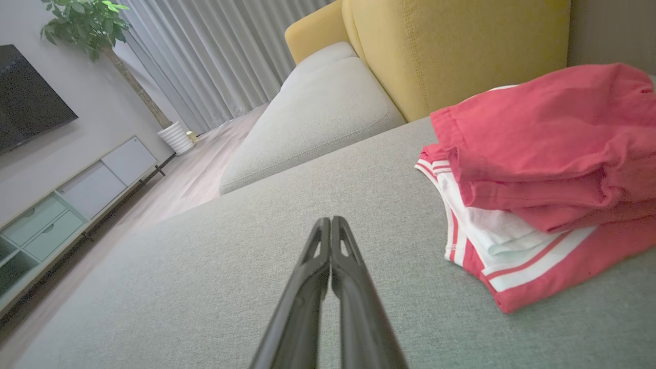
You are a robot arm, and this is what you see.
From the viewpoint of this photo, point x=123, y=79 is 2.99 m away.
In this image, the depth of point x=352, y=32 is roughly 1.54 m.
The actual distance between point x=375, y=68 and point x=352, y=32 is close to 0.81 m.
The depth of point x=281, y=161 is 0.66 m.
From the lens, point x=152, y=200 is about 2.22 m away.
